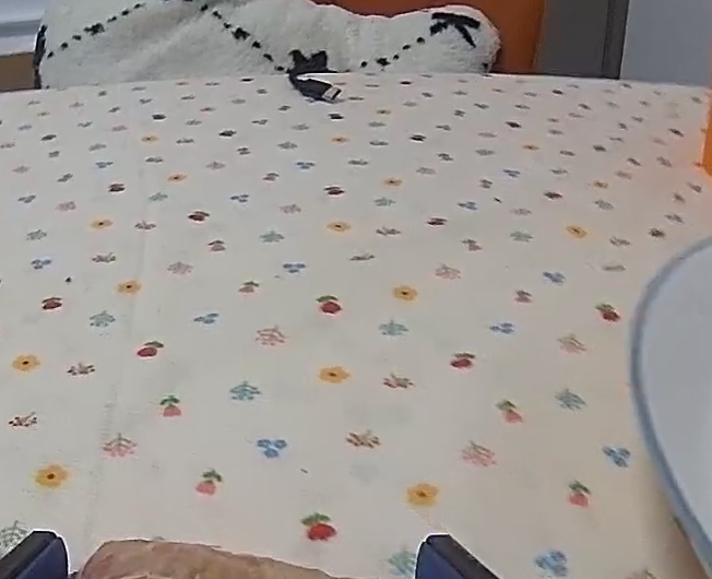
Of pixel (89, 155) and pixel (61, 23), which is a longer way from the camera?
pixel (61, 23)
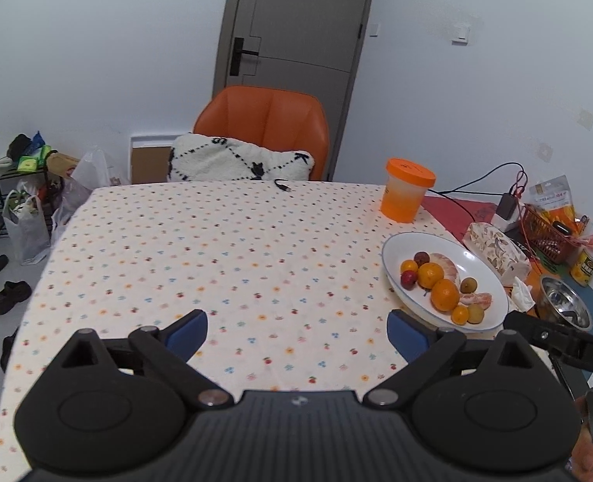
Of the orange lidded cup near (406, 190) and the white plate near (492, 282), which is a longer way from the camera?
orange lidded cup
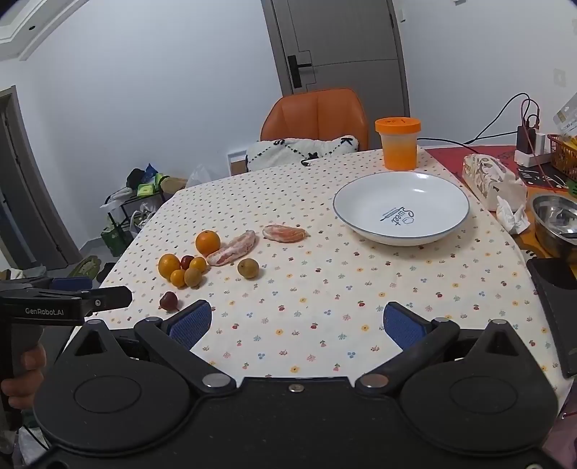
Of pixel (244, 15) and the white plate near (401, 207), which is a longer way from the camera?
pixel (244, 15)
